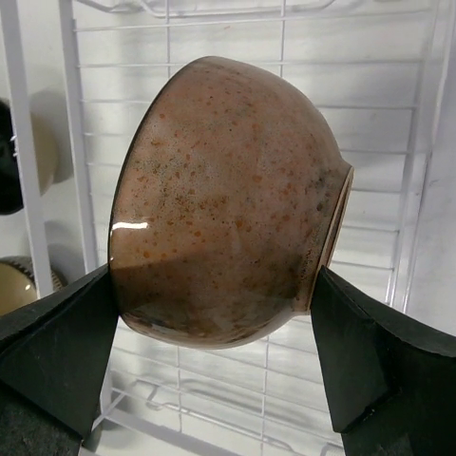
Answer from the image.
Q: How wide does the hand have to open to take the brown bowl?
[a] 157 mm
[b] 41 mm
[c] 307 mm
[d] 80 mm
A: d
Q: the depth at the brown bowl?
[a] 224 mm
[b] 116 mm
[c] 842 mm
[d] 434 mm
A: b
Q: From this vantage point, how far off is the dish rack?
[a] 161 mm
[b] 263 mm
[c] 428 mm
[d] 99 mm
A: b
